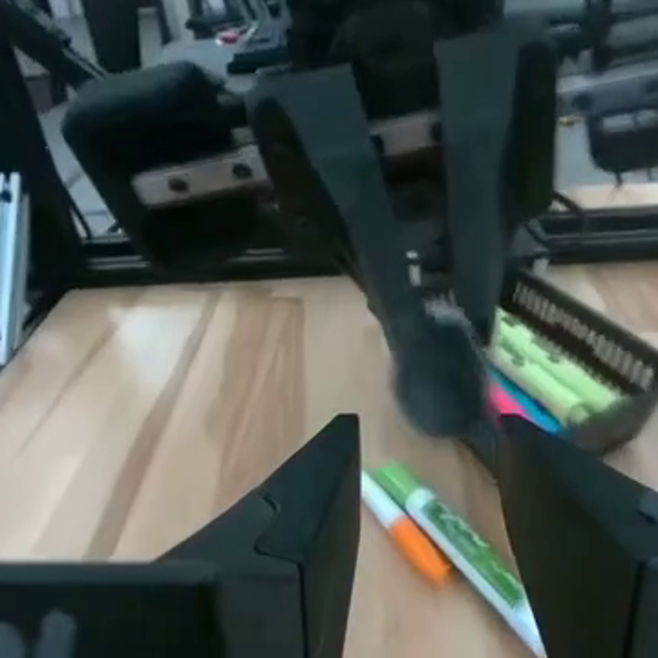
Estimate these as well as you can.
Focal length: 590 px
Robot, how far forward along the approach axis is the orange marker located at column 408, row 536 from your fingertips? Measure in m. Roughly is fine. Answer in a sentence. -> For the fingertips to be even with the orange marker located at column 408, row 536, the arm must advance 0.13 m.
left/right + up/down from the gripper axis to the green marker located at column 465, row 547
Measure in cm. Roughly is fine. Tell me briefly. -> Move 3 cm right and 13 cm down.
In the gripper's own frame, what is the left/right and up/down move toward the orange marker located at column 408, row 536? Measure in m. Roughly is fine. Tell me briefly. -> Go 0.01 m right and 0.13 m down.
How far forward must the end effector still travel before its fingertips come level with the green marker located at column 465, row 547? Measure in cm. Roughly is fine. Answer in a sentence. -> In the gripper's forward direction, the gap from the tips to the green marker located at column 465, row 547 measures 12 cm.
